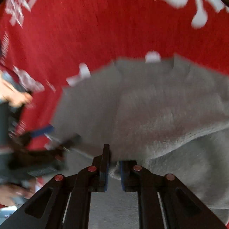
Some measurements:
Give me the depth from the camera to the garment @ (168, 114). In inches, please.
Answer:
It's 5.6 in away.
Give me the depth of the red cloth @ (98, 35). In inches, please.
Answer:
It's 7.2 in away.
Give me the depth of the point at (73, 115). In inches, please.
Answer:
It's 9.5 in away.
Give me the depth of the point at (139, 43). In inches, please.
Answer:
It's 7.0 in away.
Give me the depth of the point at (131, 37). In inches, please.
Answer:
It's 6.7 in away.
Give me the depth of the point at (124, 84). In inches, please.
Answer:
It's 8.2 in away.
